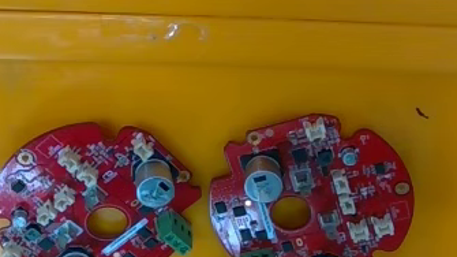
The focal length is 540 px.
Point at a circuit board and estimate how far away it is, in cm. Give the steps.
Pixel: (359, 196)
Endpoints: (210, 202), (412, 202)
Size in the image = 412 - 210 = 202 px
Real size: about 9.1 cm
Distance = focal length * real size / size in the image = 540 * 9.1 / 202 = 24.3 cm
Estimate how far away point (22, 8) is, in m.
0.16
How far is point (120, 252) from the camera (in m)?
0.26
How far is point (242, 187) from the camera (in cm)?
24.8
